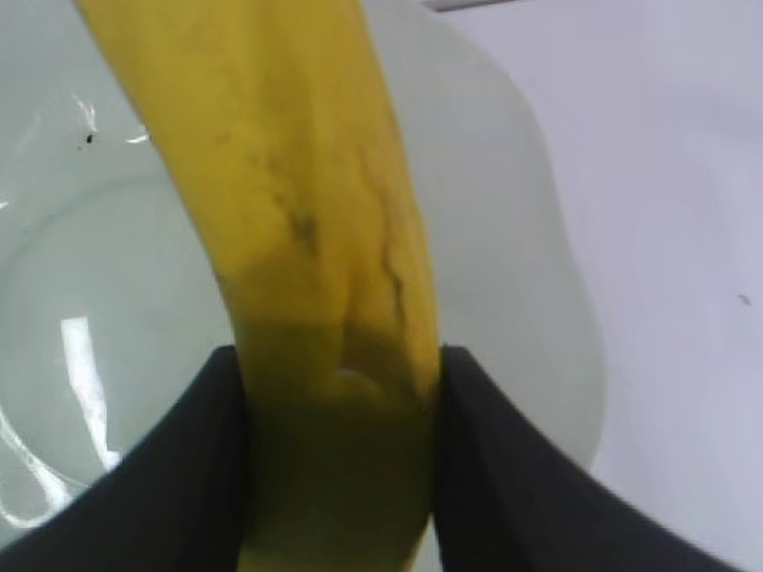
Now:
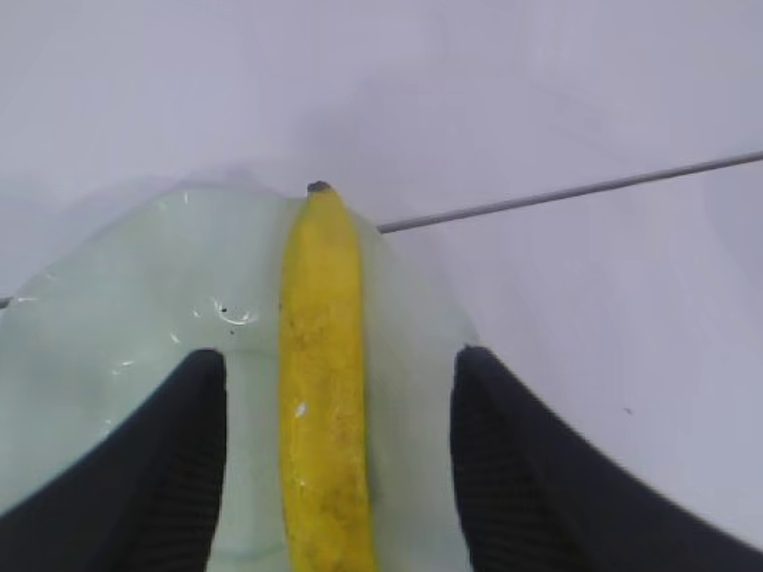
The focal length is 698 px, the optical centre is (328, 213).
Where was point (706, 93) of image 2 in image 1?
out of view
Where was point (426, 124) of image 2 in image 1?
out of view
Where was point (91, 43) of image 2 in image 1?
out of view
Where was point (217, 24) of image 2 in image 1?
out of view
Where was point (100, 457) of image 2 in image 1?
on the gripper
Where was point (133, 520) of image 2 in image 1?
on the gripper
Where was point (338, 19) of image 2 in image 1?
out of view
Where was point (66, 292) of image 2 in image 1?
out of view
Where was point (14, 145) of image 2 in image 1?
out of view
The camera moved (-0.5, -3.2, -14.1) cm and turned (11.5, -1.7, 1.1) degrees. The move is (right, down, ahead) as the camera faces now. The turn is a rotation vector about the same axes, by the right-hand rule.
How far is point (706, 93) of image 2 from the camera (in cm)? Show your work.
Match in image 1: out of view, so can't triangulate
Estimated depth ≈ 42.5 cm
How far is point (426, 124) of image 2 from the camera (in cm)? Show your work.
Match in image 1: out of view, so can't triangulate
Estimated depth ≈ 39.9 cm
